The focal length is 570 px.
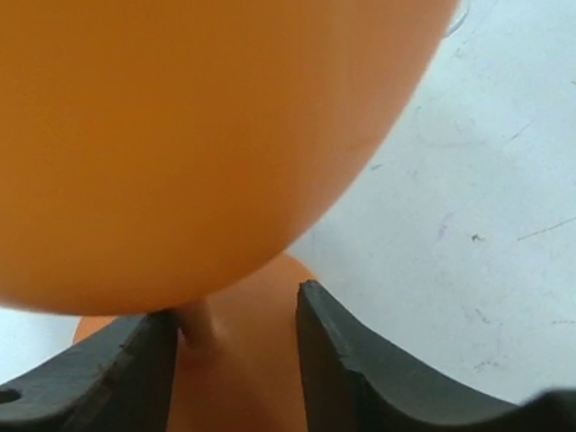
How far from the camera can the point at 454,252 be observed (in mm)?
174

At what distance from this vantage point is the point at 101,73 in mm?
56

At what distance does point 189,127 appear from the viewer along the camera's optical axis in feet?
0.206

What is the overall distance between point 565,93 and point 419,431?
0.194 m

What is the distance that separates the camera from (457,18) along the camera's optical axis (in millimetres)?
233

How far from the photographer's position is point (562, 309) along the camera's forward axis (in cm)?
16.4

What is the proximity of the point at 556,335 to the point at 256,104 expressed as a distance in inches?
5.15

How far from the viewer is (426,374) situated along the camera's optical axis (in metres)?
0.087

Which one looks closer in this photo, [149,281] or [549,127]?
[149,281]

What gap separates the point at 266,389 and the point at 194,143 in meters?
0.098

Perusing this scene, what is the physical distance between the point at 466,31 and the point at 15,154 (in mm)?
208

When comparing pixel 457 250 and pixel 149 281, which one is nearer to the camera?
pixel 149 281

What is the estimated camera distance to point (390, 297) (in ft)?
0.541

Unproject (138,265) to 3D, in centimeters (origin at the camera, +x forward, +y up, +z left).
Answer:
(7.9, -0.7, 2.1)

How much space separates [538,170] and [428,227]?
45mm

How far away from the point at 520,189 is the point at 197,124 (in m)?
0.150

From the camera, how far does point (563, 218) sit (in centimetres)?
18.1

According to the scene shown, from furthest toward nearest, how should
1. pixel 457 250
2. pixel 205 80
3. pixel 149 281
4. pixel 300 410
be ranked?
pixel 457 250 → pixel 300 410 → pixel 149 281 → pixel 205 80

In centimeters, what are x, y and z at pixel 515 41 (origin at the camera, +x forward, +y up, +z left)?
(22.7, 6.8, -8.8)

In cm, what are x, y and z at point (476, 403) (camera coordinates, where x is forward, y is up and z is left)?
(7.2, -2.4, -2.4)

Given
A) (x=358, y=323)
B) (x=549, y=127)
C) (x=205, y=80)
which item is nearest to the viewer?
(x=205, y=80)

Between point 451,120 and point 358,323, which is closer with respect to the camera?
point 358,323

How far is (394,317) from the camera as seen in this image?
161 mm
